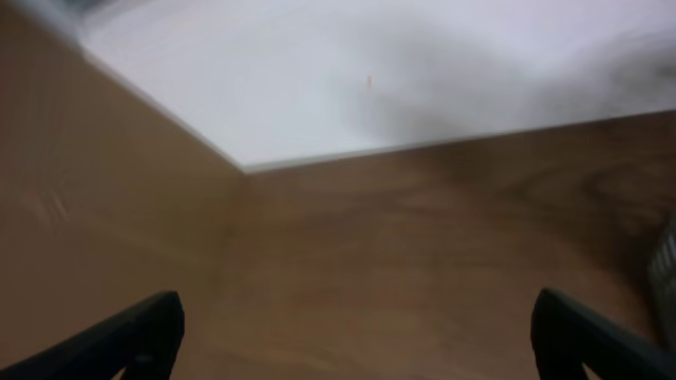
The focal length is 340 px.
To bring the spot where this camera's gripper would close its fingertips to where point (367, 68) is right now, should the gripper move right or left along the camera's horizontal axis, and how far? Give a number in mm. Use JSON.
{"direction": "right", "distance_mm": 36}

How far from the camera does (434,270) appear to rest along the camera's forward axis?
48.8cm

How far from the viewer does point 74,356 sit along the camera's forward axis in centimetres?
6.6

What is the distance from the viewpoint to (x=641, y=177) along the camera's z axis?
43.1 centimetres

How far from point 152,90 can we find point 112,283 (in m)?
0.297

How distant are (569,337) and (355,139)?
542mm

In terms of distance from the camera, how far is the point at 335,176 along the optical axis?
0.633 meters

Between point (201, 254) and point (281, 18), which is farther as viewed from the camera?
point (201, 254)

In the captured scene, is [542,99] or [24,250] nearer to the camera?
[24,250]

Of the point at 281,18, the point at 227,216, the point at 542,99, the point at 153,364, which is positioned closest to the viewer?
the point at 153,364

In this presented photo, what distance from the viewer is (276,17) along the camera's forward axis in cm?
38.7

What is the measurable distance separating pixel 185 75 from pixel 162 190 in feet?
0.630

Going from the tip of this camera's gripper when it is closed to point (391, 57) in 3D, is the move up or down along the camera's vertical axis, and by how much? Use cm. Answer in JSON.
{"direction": "up", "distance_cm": 19.8}

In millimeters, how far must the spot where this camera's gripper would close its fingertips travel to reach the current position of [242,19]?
396

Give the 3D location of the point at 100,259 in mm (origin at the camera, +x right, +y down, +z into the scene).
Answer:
(-330, 94, 468)

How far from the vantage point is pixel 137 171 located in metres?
0.523

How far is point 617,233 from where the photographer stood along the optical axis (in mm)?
416

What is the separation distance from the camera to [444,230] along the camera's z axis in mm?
507

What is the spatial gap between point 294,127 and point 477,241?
343 mm

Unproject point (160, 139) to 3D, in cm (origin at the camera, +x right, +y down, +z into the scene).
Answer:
(-29.5, -8.3, 56.0)

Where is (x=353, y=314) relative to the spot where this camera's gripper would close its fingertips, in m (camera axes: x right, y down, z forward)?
(0.021, 0.150, 0.415)

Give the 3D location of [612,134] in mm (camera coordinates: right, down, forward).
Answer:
(375, -77, 467)

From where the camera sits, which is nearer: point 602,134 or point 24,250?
point 24,250

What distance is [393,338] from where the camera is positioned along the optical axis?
18.58 inches

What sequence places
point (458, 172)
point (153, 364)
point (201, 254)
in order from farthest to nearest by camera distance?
point (201, 254)
point (458, 172)
point (153, 364)

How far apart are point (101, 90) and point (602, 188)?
2.275 ft

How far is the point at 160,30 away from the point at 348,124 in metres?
0.288
